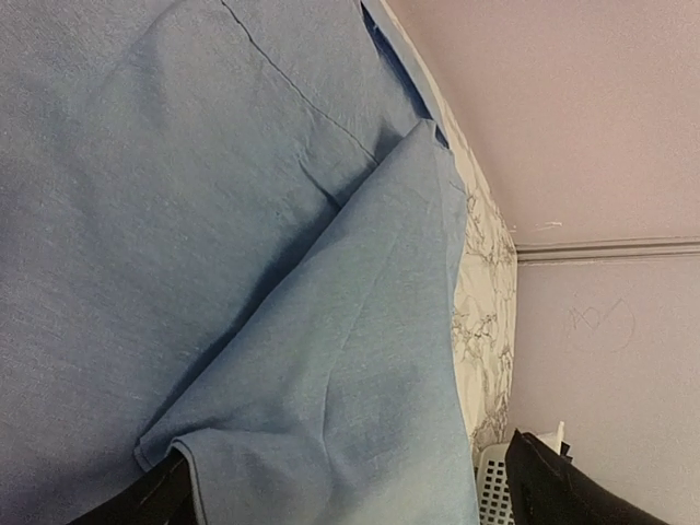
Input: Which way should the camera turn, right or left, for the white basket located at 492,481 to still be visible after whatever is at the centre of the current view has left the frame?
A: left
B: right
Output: B: right
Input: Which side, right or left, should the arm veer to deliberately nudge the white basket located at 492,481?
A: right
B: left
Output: A: right
